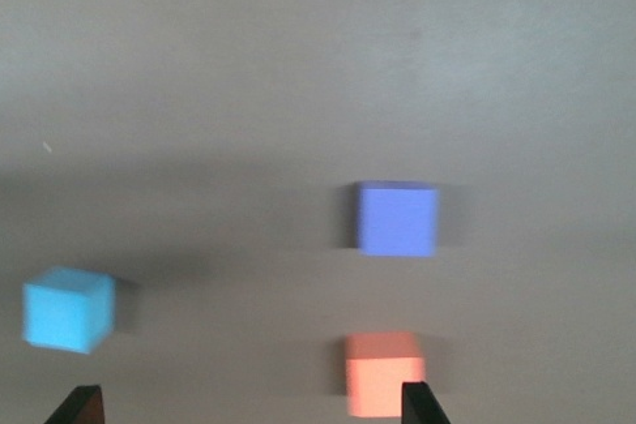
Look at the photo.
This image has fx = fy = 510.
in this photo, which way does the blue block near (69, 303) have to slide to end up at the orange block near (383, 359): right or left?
Right.
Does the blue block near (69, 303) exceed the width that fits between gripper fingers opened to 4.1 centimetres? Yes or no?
Yes.
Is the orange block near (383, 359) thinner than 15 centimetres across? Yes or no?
Yes.
